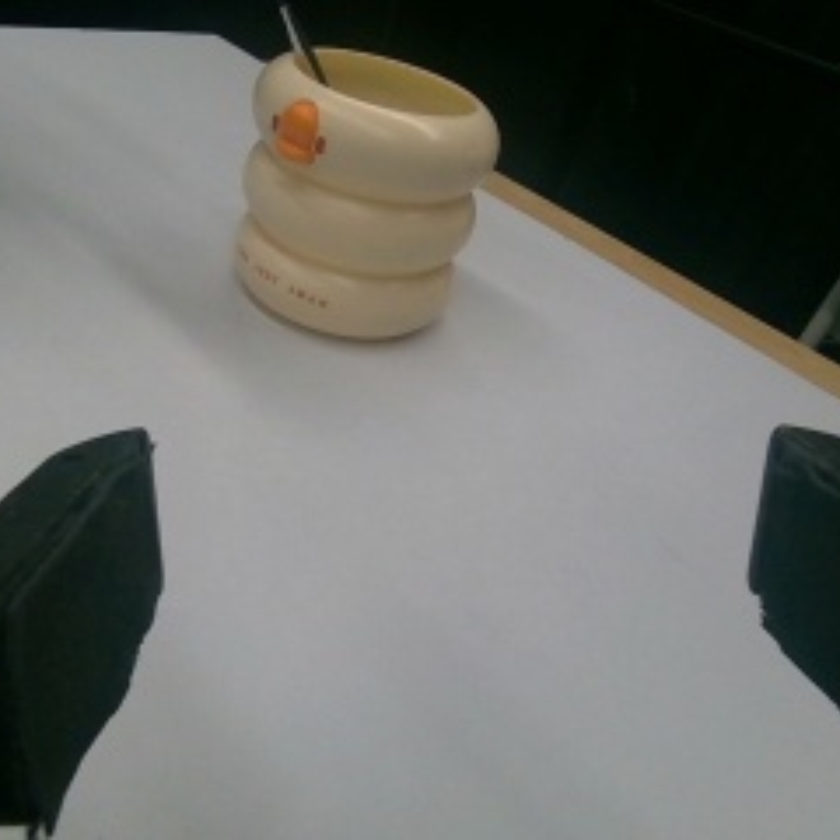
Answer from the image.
How wide must the gripper open to fit around the cup? 98 mm
